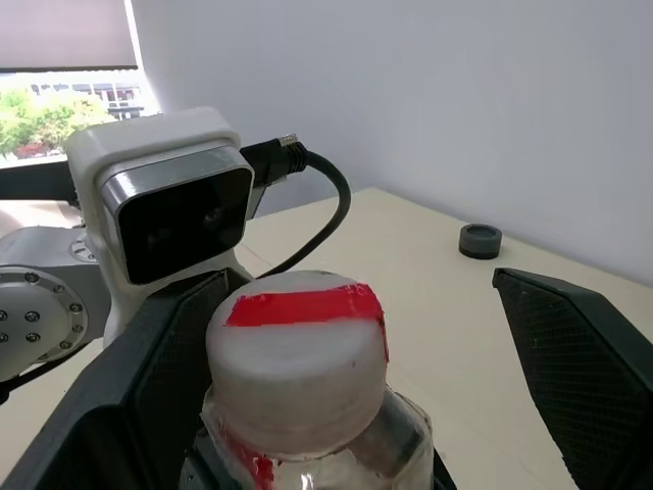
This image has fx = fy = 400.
Distance from camera to the pale cap seen at (298,357): does it exceed 5 inches? Reply YES or NO. -> NO.
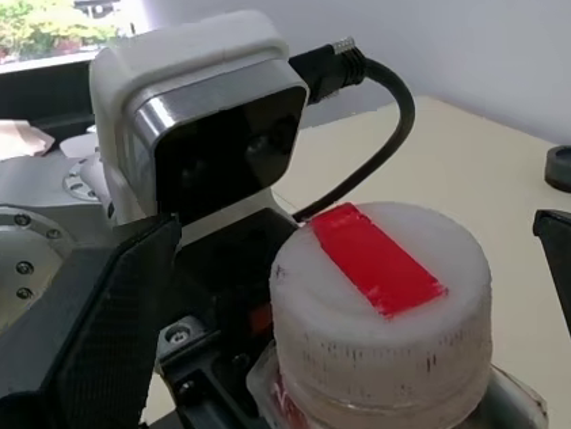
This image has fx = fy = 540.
Distance from camera to the spot at pixel (290,107): does it exceed 3.3 inches? Reply YES or NO. -> YES.
